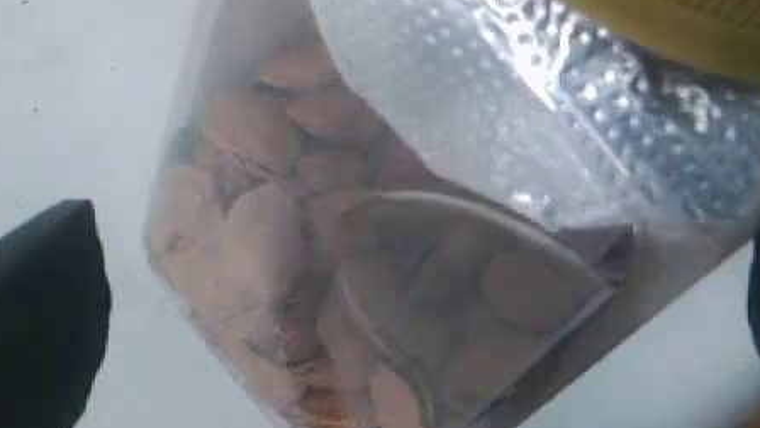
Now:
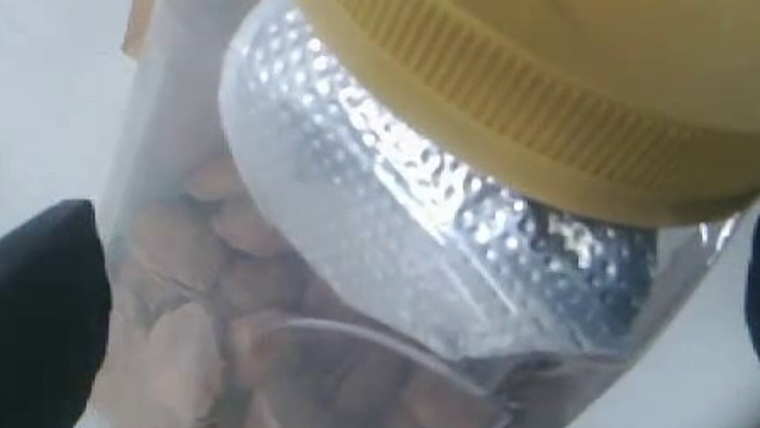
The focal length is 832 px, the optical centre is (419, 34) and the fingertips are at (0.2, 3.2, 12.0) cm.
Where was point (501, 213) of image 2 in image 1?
[611, 71]
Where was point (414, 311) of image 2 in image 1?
[510, 179]
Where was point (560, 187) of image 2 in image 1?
[684, 37]
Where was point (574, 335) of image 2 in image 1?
[687, 204]
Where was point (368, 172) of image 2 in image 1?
[466, 28]
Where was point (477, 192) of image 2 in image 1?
[586, 48]
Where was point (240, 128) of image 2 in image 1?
out of view
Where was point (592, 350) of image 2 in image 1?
[706, 221]
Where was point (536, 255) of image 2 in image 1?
[649, 117]
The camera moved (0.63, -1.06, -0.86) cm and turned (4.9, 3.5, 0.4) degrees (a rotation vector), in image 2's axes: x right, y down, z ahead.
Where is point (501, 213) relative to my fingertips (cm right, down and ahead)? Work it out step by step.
Same point in image 1: (611, 71)
Lens distortion: small
With the camera's turn undone = (611, 71) rotated by (-4.9, -3.5, -0.4) degrees = (560, 141)
Disparity in y = 141 - 213 = -72 px
Pixels from centre = 141 - 34 = 107 px
Depth = (focal length * move down - pixels from centre * move ahead) / disparity = (832 * (-1.06) - 107 * (-0.86)) / (-72) = (-881.92 - (-92.02)) / (-72) = -789.9 / (-72) = 11.0 cm
Right of the camera = (x - centre x) * depth / focal length = (501 - 419) * 11.0 / 832 = 1.1 cm
Down from the camera = (y - centre y) * depth / focal length = (213 - 34) * 11.0 / 832 = 2.4 cm
Offset = (right, down, depth) - fingertips = (1.1, 2.4, 11.0) - (0.2, 3.2, 12.0) = (0.9, -0.8, -1.0) cm
Between the fingers? maybe
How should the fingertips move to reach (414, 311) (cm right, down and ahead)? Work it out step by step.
Same point in image 1: (510, 179)
Lens distortion: small
With the camera's turn undone = (510, 179) rotated by (-4.9, -3.5, -0.4) degrees = (461, 252)
Disparity in y = 252 - 311 = -59 px
Pixels from centre = 252 - 34 = 218 px
Depth = (focal length * move down - pixels from centre * move ahead) / disparity = (832 * (-1.06) - 218 * (-0.86)) / (-59) = (-881.92 - (-187.48)) / (-59) = -694.44 / (-59) = 11.8 cm
Right of the camera = (x - centre x) * depth / focal length = (414 - 419) * 11.8 / 832 = -0.1 cm
Down from the camera = (y - centre y) * depth / focal length = (311 - 34) * 11.8 / 832 = 3.9 cm
Offset = (right, down, depth) - fingertips = (-0.1, 3.9, 11.8) - (0.2, 3.2, 12.0) = (-0.3, 0.7, -0.2) cm
Between the fingers? yes
